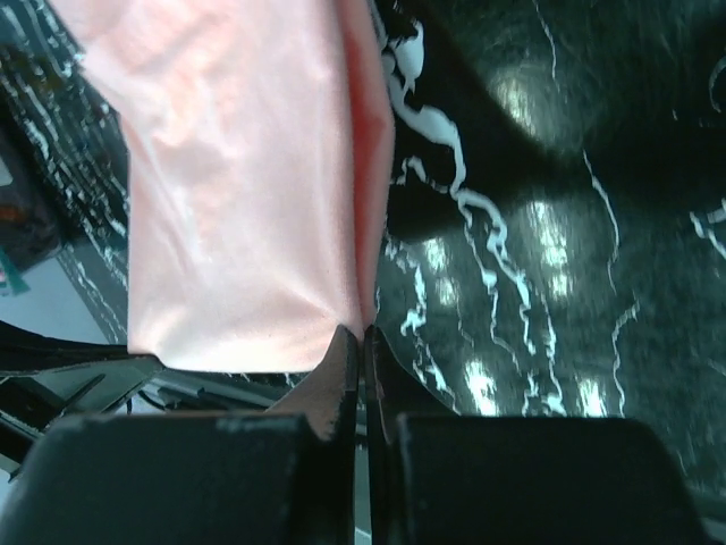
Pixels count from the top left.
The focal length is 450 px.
The camera is separated from pixel (79, 64) by 13.3 inches.
The camera is separated from pixel (449, 384) by 9.9 inches.
The camera is separated from pixel (255, 30) by 7.7 inches.
The camera is separated from pixel (416, 97) by 7.0 inches.
The camera is separated from pixel (93, 449) by 1.3 inches.
The camera is separated from pixel (482, 250) by 7.7 inches.
The direct distance between pixel (646, 81) and pixel (482, 250) works out to 3.4 inches.
Straight-line distance, pixel (255, 30) to pixel (93, 449): 8.1 inches.
